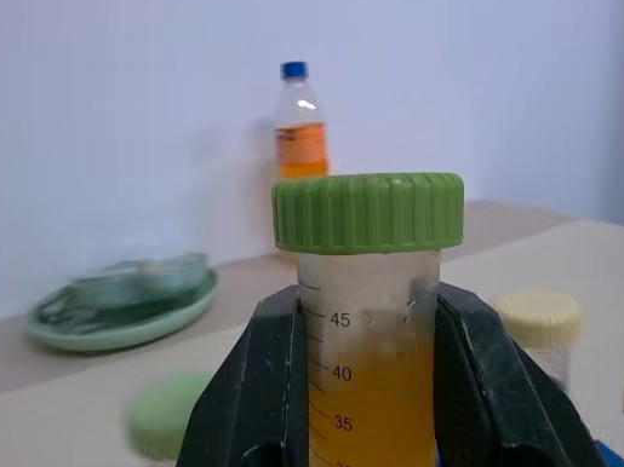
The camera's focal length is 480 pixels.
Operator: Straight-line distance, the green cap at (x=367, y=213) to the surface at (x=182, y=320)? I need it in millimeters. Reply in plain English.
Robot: Straight-line distance, the green cap at (x=367, y=213) to the surface at (x=182, y=320): 432 millimetres.
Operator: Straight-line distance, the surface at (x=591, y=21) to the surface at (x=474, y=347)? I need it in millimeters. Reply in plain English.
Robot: Straight-line distance, the surface at (x=591, y=21) to the surface at (x=474, y=347): 1035 millimetres.
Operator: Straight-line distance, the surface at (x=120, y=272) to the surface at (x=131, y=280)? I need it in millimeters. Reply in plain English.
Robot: Straight-line distance, the surface at (x=120, y=272) to the surface at (x=131, y=280): 22 millimetres.
